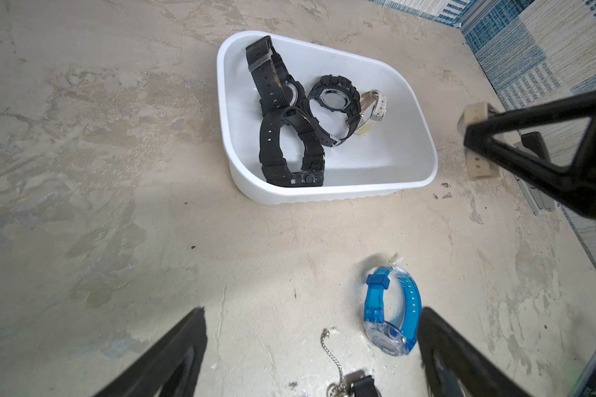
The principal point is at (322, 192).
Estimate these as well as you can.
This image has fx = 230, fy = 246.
Prompt: Tell me where the blue watch is, measured from the fingertips: x, y, z in cm, camera axes x right, y down, z forward.
Response: [7.3, 7.7, 10.7]

